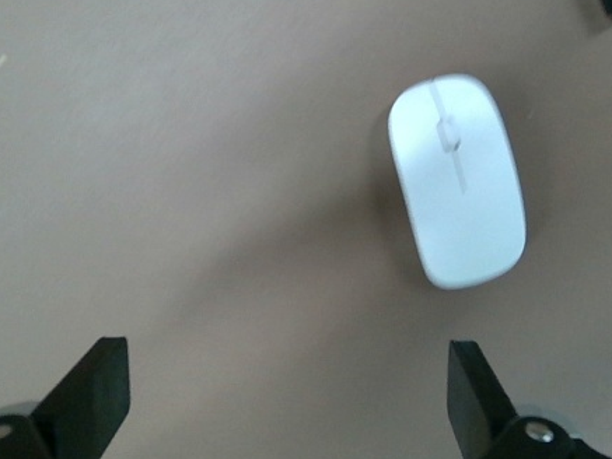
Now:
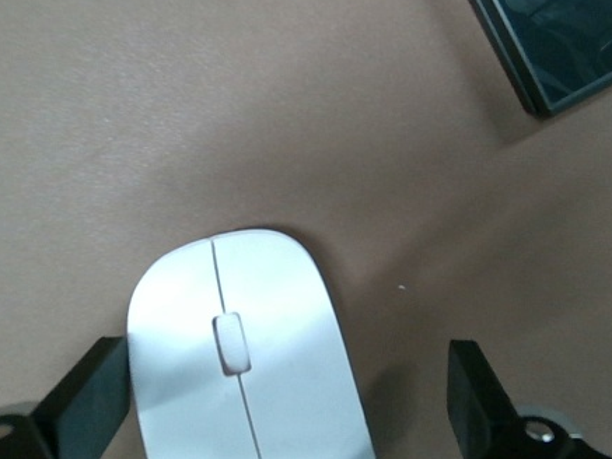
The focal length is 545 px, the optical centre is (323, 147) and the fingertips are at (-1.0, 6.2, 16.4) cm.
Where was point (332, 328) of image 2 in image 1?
[498, 130]
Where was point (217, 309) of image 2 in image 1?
[438, 117]
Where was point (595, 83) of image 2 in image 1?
out of view
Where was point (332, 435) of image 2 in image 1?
[500, 183]
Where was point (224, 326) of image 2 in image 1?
[444, 124]
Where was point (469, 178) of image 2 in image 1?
[571, 52]
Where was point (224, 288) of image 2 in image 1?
[442, 105]
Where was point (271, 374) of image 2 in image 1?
[468, 150]
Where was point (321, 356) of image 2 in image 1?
[493, 143]
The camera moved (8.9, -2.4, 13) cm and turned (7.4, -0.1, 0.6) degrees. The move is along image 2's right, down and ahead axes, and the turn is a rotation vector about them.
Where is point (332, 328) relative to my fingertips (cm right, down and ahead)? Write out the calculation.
In image 1: (498, 130)
Lens distortion: small
Without the rotation = (498, 130) rotated by (-7.4, 0.1, -0.6) degrees = (500, 199)
Disparity in x = 500 - 332 = 168 px
Pixels from centre = 500 - 323 = 177 px
Depth = (focal length · move right - pixels from centre · move ahead) / disparity = (545 · 8.9 - 177 · 13) / 168 = (4850.5 - 2301) / 168 = 2549.5 / 168 = 15.2 cm
Right of the camera = (x - centre x) · depth / focal length = (332 - 323) · 15.2 / 545 = 0.3 cm
Down from the camera = (y - centre y) · depth / focal length = (328 - 147) · 15.2 / 545 = 5.0 cm
Offset = (right, down, depth) - fingertips = (0.3, 5.0, 15.2) - (-1.0, 6.2, 16.4) = (1.3, -1.2, -1.2) cm
If I closed now, would that point be between the fingertips? maybe
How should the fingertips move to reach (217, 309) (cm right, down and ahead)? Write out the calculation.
In image 1: (438, 117)
Lens distortion: small
Without the rotation = (438, 117) rotated by (-7.4, 0.1, -0.6) degrees = (439, 186)
Disparity in x = 439 - 217 = 222 px
Pixels from centre = 439 - 323 = 116 px
Depth = (focal length · move right - pixels from centre · move ahead) / disparity = (545 · 8.9 - 116 · 13) / 222 = (4850.5 - 1508) / 222 = 3342.5 / 222 = 15.1 cm
Right of the camera = (x - centre x) · depth / focal length = (217 - 323) · 15.1 / 545 = -2.9 cm
Down from the camera = (y - centre y) · depth / focal length = (309 - 147) · 15.1 / 545 = 4.5 cm
Offset = (right, down, depth) - fingertips = (-2.9, 4.5, 15.1) - (-1.0, 6.2, 16.4) = (-1.9, -1.7, -1.3) cm
If I closed now, would that point be between the fingertips? no
